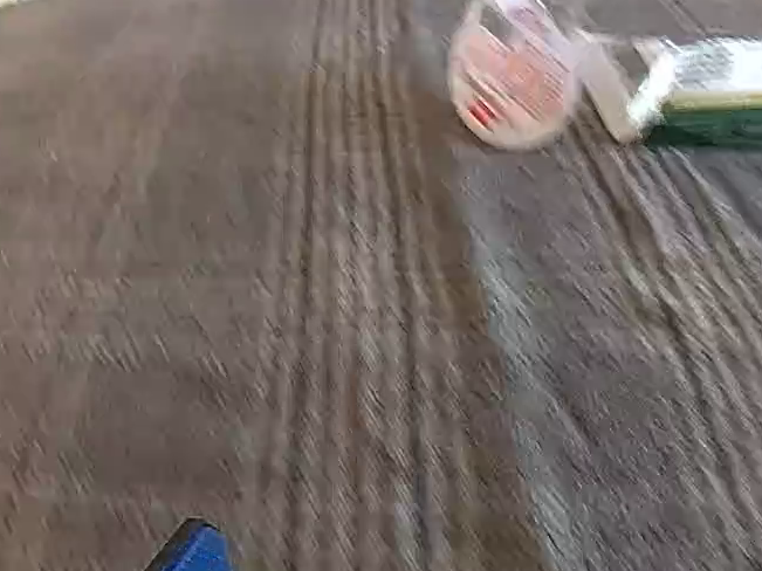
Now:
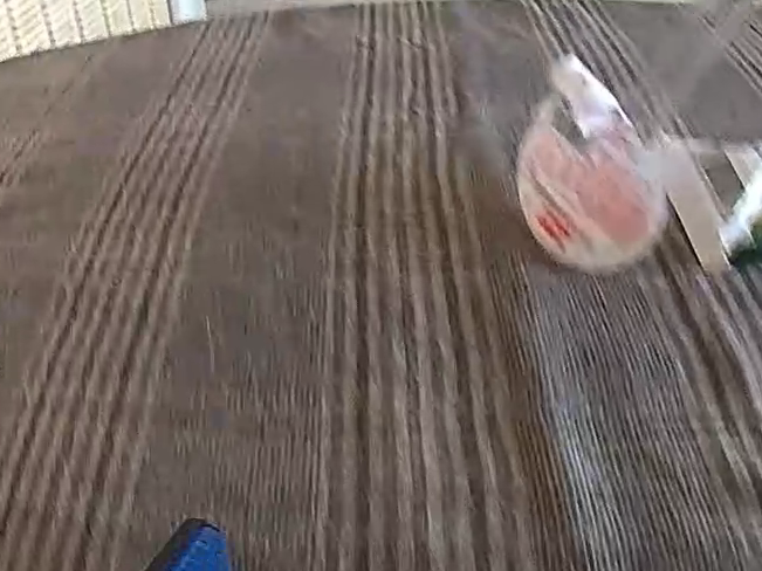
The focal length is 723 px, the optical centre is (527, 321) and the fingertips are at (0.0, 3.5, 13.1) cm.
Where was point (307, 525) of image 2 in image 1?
[254, 343]
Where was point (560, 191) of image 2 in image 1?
[486, 79]
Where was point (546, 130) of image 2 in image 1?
[474, 29]
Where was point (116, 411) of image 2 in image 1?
[86, 267]
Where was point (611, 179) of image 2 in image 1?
[531, 64]
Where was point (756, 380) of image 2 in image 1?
[664, 232]
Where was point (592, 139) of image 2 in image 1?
[512, 25]
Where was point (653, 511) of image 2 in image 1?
[567, 327]
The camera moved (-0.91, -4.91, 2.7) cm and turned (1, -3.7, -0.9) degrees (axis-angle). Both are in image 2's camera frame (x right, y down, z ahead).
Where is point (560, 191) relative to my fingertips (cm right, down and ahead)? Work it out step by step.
Same point in image 1: (486, 79)
Lens distortion: too large to triangulate
Estimated depth ≈ 27.5 cm
Right of the camera = (x - centre x) * depth / focal length = (560 - 527) * 27.5 / 723 = 1.3 cm
Down from the camera = (y - centre y) * depth / focal length = (191 - 321) * 27.5 / 723 = -4.9 cm
Offset = (right, down, depth) - fingertips = (1.3, -4.9, 27.5) - (0.0, 3.5, 13.1) = (1.3, -8.4, 14.4) cm
Is that point where the fingertips would close? no
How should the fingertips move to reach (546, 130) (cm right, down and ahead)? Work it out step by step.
Same point in image 1: (474, 29)
Lens distortion: too large to triangulate
Estimated depth ≈ 27.1 cm
Right of the camera = (x - centre x) * depth / focal length = (546 - 527) * 27.1 / 723 = 0.7 cm
Down from the camera = (y - centre y) * depth / focal length = (130 - 321) * 27.1 / 723 = -7.2 cm
Offset = (right, down, depth) - fingertips = (0.7, -7.2, 27.1) - (0.0, 3.5, 13.1) = (0.7, -10.7, 14.0) cm
Is that point where the fingertips would close? no
